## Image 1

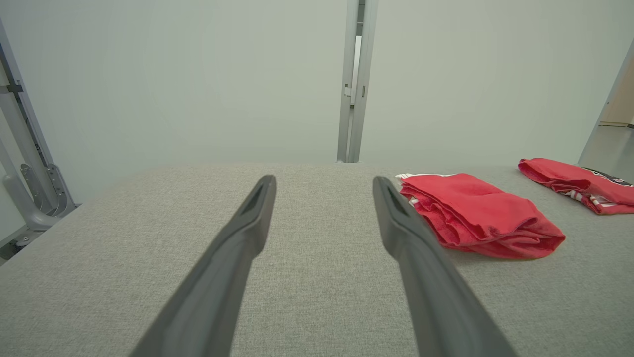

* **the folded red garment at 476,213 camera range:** 0.272 meters
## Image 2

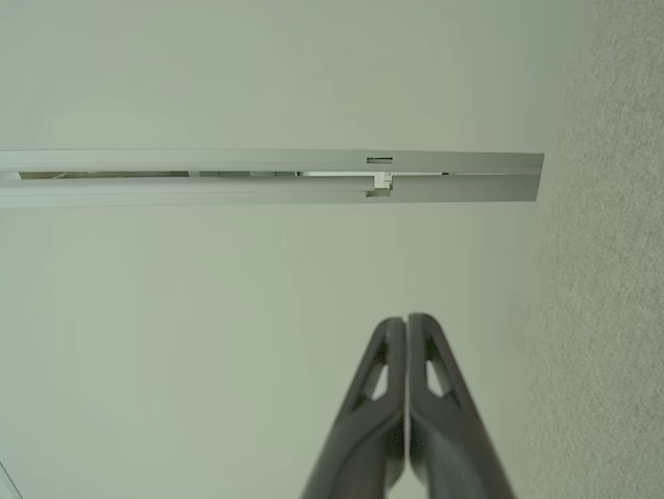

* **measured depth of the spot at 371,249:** 0.807 meters
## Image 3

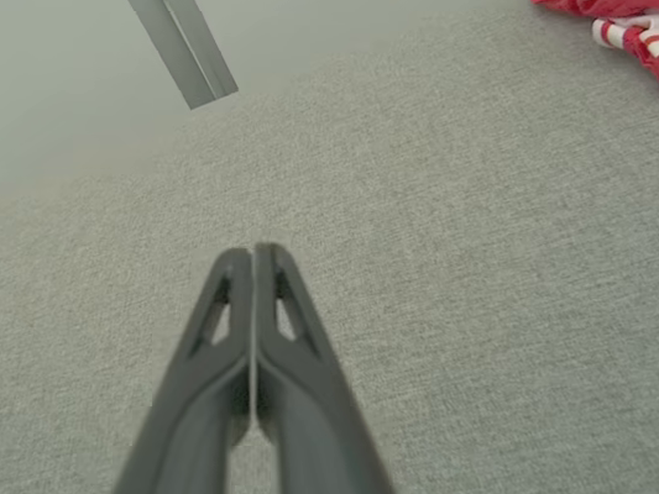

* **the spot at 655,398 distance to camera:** 0.190 meters
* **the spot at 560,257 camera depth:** 0.234 meters
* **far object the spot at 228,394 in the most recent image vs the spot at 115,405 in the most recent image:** the spot at 115,405 in the most recent image
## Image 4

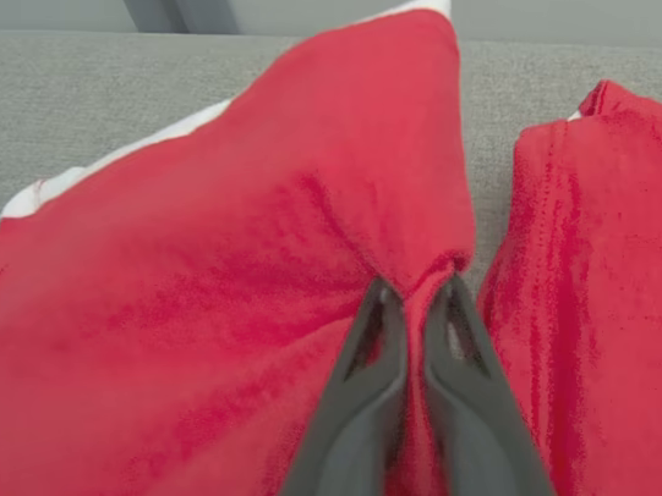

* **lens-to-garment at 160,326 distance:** 0.131 meters
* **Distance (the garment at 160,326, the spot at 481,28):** 0.531 meters
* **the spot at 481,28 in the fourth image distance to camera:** 0.572 meters
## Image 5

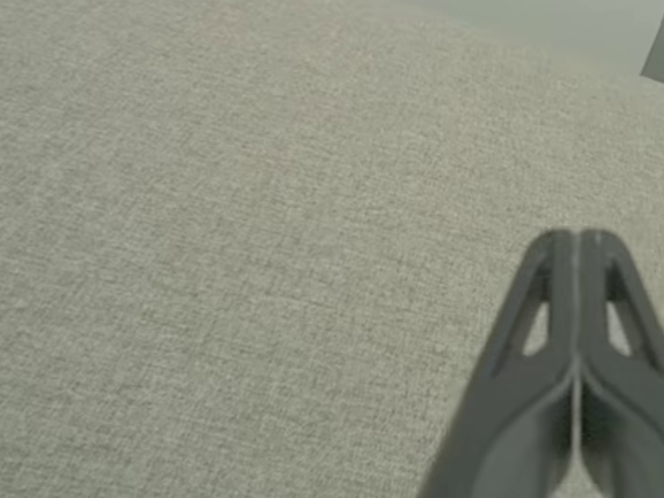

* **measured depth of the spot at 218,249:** 0.280 meters
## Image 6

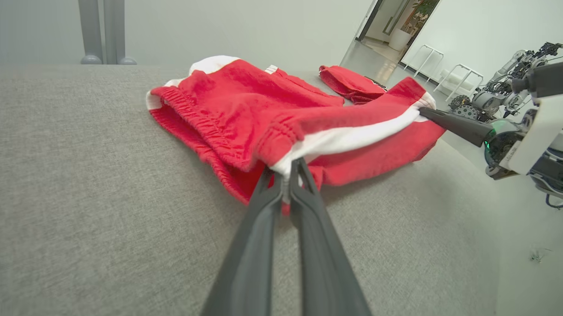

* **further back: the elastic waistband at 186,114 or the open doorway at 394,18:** the open doorway
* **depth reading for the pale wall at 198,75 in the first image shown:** 0.728 meters
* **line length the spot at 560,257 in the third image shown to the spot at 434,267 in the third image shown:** 0.044 meters
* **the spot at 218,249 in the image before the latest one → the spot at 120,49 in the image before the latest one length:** 0.139 meters
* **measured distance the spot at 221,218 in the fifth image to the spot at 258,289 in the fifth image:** 0.037 meters
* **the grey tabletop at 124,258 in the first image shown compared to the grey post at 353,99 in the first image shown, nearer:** the grey tabletop
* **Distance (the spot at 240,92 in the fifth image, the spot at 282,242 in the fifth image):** 0.098 meters
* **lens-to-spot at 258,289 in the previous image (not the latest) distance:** 0.268 meters
